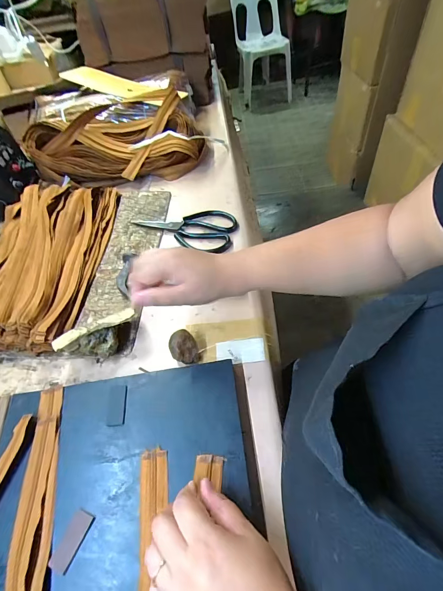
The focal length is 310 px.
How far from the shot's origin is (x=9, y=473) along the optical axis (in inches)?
14.17

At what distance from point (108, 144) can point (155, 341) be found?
1.679 ft

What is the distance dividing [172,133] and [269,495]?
66.9cm

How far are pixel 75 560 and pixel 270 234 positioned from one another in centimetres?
160.1

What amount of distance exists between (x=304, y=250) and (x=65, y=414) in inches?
14.04

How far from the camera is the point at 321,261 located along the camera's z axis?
37.2 centimetres

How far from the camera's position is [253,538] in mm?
259

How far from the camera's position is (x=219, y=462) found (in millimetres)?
345

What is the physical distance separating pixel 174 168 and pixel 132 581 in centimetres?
69.4

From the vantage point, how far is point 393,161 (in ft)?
4.58

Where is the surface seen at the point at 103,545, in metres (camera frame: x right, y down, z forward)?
(-0.117, 0.248, 0.313)

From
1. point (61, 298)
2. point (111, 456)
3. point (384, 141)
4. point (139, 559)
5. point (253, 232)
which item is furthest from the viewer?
point (384, 141)

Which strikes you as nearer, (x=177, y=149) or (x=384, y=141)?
(x=177, y=149)

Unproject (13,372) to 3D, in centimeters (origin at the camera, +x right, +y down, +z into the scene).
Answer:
(-30.7, 11.3, 46.4)

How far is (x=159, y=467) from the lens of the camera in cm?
34.6

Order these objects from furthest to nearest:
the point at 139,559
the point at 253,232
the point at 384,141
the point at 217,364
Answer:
1. the point at 384,141
2. the point at 253,232
3. the point at 217,364
4. the point at 139,559

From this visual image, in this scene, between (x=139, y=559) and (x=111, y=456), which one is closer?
(x=139, y=559)

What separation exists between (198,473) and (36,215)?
1.830 ft

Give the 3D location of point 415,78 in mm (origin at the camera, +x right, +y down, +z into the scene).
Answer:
(823, -925, 1340)

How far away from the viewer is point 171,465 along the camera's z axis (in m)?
0.35

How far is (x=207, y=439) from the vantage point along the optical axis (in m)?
0.36

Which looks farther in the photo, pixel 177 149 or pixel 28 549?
pixel 177 149

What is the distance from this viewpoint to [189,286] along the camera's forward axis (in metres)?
0.36
